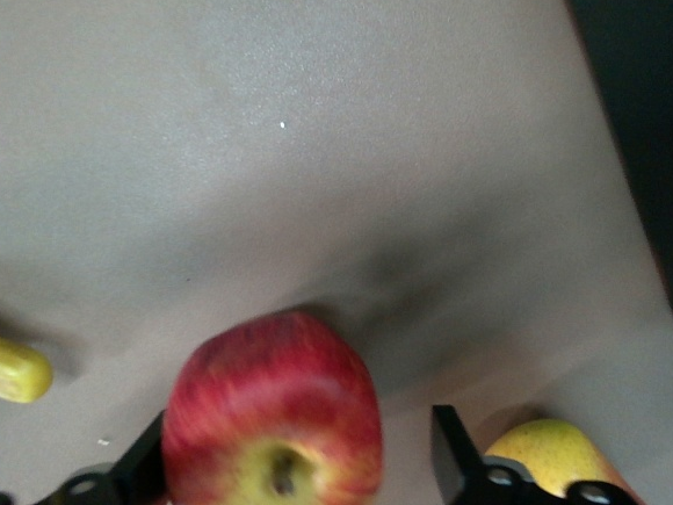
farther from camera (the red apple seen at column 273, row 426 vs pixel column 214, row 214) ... pixel column 214, row 214
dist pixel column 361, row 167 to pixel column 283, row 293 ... 2 in
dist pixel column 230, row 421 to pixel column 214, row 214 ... 3 in
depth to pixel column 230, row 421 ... 5 in
